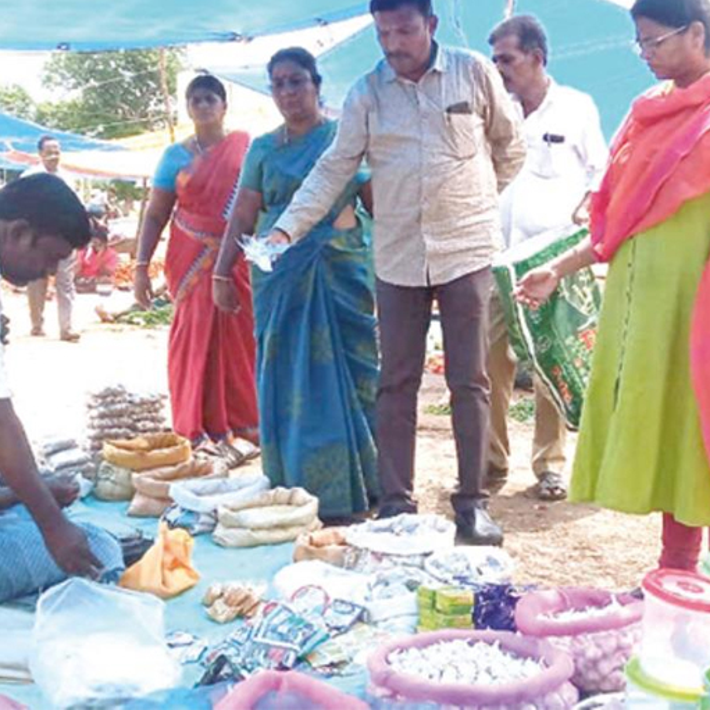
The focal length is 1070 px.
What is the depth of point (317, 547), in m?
3.365
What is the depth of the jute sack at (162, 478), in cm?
403.1
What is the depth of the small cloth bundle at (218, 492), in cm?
384.8
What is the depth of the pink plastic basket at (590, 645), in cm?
243.6
